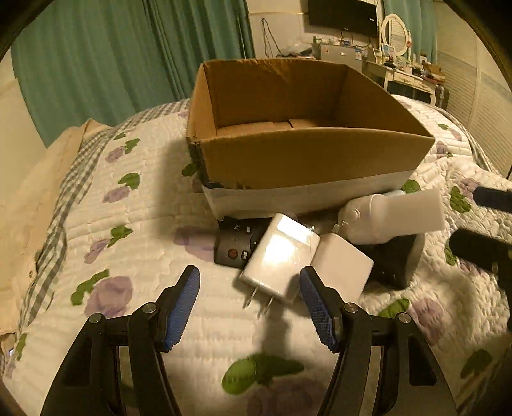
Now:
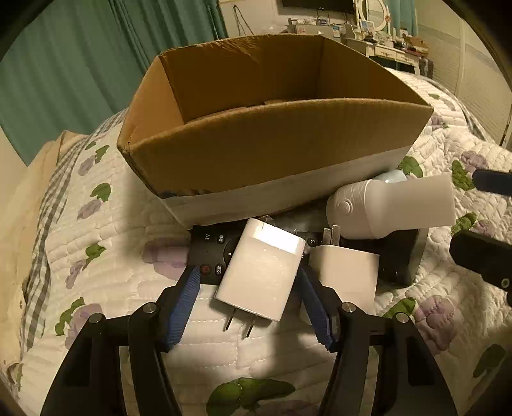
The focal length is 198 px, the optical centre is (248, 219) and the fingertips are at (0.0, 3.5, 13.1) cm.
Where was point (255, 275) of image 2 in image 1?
[276, 262]
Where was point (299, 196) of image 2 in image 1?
[317, 203]
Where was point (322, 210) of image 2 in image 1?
[334, 218]
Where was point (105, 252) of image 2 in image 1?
[133, 233]
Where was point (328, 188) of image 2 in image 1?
[340, 199]
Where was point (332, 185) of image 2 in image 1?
[344, 197]
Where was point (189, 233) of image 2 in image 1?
[218, 224]
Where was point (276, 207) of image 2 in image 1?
[297, 210]
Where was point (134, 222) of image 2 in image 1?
[165, 210]
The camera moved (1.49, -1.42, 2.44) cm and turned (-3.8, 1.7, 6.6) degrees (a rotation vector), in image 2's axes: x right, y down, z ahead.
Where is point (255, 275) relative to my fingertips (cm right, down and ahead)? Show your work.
Match in image 1: (276, 262)
Lens distortion: small
Without the rotation = (276, 262) rotated by (3.8, -1.7, -6.6) degrees = (274, 245)
Disparity in y = 245 − 275 = -30 px
Pixels from centre = 245 − 219 = 26 px
Depth = (focal length × move down − pixels from centre × move ahead) ÷ disparity = (198 × (-1.42) − 26 × 2.44) ÷ (-30) = (-281.16 − 63.44) ÷ (-30) = -344.6 ÷ (-30) = 11.5 cm
Right of the camera = (x − centre x) × depth ÷ focal length = (255 − 248) × 11.5 ÷ 198 = 0.4 cm
Down from the camera = (y − centre y) × depth ÷ focal length = (275 − 219) × 11.5 ÷ 198 = 3.3 cm
Offset = (right, down, depth) − fingertips = (0.4, 3.3, 11.5) − (0.0, 3.5, 13.1) = (0.4, -0.2, -1.6) cm
Is that point where the fingertips would close? yes
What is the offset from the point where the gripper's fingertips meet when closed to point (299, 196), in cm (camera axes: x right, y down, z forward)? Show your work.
Match in image 1: (317, 203)
Lens distortion: small
Without the rotation = (317, 203) rotated by (3.8, -1.7, -6.6) degrees = (308, 182)
Disparity in y = 182 − 196 = -14 px
Pixels from centre = 182 − 219 = -37 px
Depth = (focal length × move down − pixels from centre × move ahead) ÷ disparity = (198 × (-1.42) − (-37) × 2.44) ÷ (-14) = (-281.16 − (-90.28)) ÷ (-14) = -190.88 ÷ (-14) = 13.6 cm
Right of the camera = (x − centre x) × depth ÷ focal length = (299 − 248) × 13.6 ÷ 198 = 3.5 cm
Down from the camera = (y − centre y) × depth ÷ focal length = (196 − 219) × 13.6 ÷ 198 = -1.6 cm
Offset = (right, down, depth) − fingertips = (3.5, -1.6, 13.6) − (0.0, 3.5, 13.1) = (3.5, -5.1, 0.5) cm
Is that point where the fingertips would close? no
